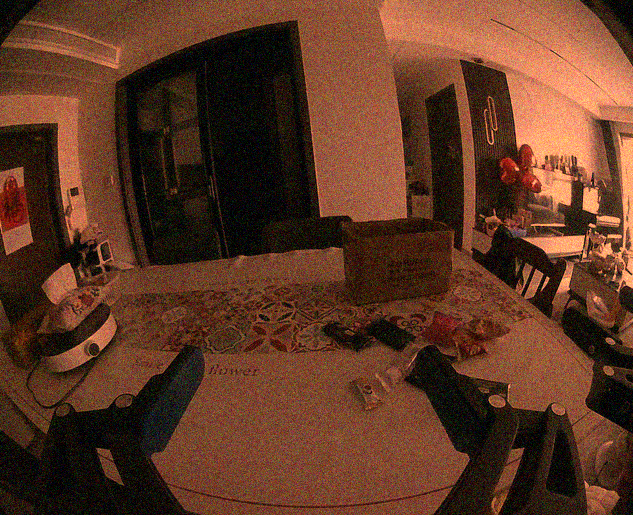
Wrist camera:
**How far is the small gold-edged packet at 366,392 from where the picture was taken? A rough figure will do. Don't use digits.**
thirty centimetres

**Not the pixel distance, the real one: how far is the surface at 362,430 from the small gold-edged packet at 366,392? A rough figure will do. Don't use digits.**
six centimetres

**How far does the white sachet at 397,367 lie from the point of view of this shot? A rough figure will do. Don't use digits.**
thirty-three centimetres

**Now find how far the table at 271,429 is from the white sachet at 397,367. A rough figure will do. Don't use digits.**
nineteen centimetres

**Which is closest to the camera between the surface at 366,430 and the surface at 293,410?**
the surface at 366,430

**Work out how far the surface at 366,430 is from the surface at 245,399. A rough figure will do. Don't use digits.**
seventeen centimetres

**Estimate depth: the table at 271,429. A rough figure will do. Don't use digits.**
twenty-six centimetres

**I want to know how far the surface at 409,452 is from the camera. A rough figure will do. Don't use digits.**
twenty-one centimetres

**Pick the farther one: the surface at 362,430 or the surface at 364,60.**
the surface at 364,60

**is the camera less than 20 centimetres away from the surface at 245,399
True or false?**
false

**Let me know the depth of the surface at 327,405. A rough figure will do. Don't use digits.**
thirty centimetres

